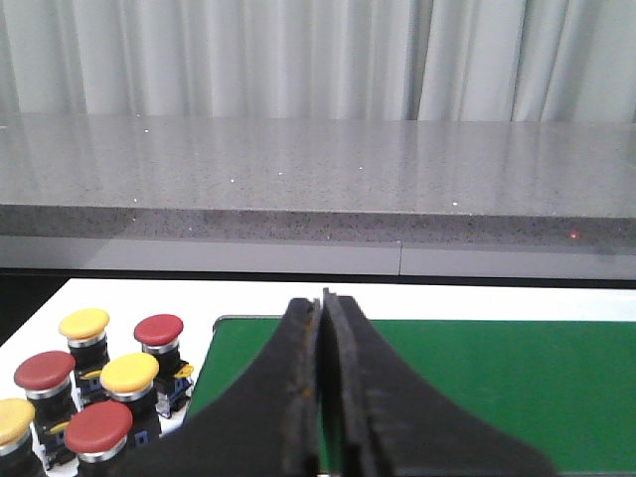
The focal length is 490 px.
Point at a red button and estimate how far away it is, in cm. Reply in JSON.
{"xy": [95, 429], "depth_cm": 29.5}
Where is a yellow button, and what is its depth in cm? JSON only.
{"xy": [129, 373], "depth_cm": 34.3}
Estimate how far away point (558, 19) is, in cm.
102.7
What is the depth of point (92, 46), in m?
1.05
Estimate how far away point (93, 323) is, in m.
0.40
